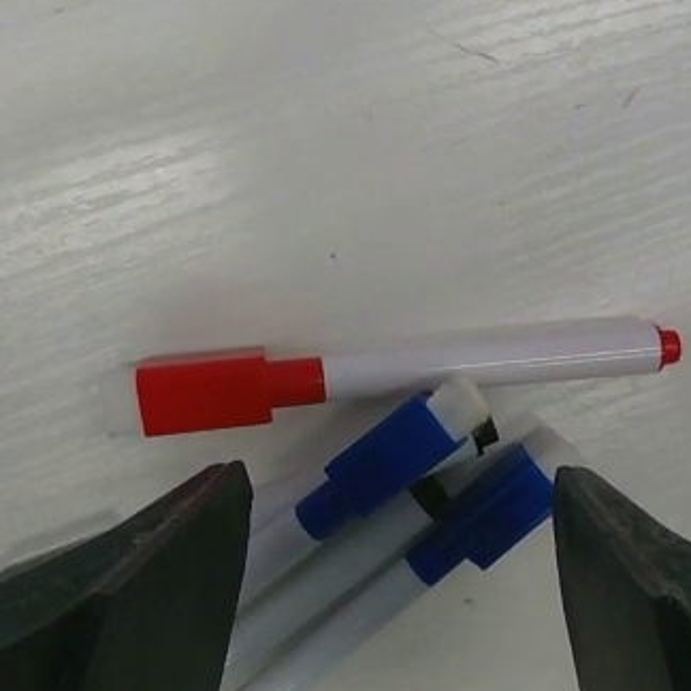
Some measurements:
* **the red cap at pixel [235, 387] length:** 0.033 metres
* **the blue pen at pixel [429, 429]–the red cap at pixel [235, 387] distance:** 0.036 metres
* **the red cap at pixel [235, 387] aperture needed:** 0.014 metres
